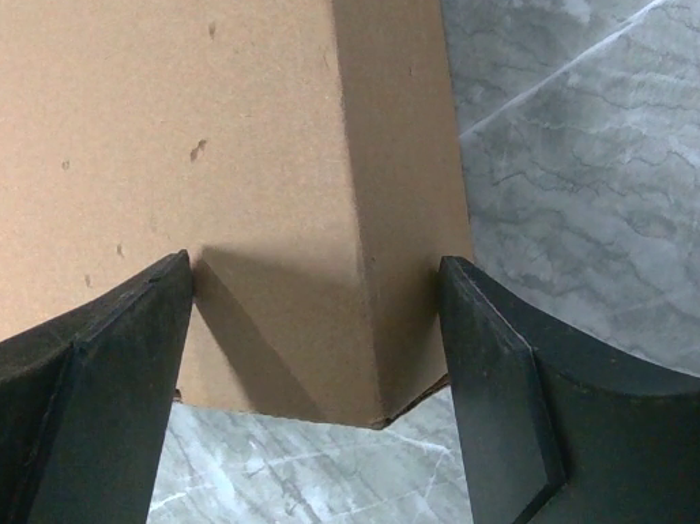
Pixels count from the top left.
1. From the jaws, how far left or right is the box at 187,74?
1.3 inches to the left.
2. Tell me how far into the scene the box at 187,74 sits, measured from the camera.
5.8 inches.
